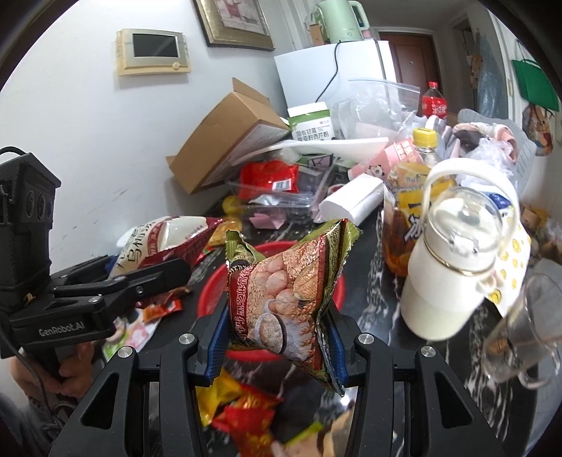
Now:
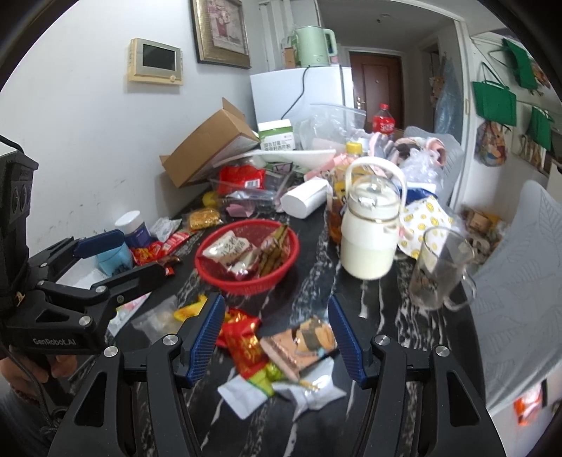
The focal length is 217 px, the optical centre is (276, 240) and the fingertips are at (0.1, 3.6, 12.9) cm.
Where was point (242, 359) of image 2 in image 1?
[248, 456]
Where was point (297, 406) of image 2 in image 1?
out of view
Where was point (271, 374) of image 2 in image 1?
out of view
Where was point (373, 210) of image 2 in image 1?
[471, 258]
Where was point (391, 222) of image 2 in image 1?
[487, 272]
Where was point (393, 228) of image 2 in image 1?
[488, 281]
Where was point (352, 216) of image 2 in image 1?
[431, 259]
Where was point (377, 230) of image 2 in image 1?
[466, 286]
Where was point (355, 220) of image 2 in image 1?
[436, 267]
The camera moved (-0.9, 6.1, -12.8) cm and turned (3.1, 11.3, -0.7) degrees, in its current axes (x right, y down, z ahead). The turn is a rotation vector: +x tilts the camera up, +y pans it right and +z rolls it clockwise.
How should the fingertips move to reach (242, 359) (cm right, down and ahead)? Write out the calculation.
Match in image 1: (248, 456)
Lens distortion: too large to triangulate
Estimated depth ~ 23.5 cm
Right of the camera ~ -4.2 cm
Down from the camera ~ 14.6 cm
Offset = (right, down, depth) - fingertips = (-4.2, 14.6, 23.5) - (0.1, 3.6, 12.9) = (-4.3, 11.0, 10.6) cm
Between the fingers? no
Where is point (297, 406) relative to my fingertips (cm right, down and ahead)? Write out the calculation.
Match in image 1: out of view, so can't triangulate
Estimated depth ~ 19.2 cm
Right of the camera ~ 2.3 cm
Down from the camera ~ 18.9 cm
Offset = (right, down, depth) - fingertips = (2.3, 18.9, 19.2) - (0.1, 3.6, 12.9) = (2.2, 15.3, 6.3) cm
Between the fingers? no
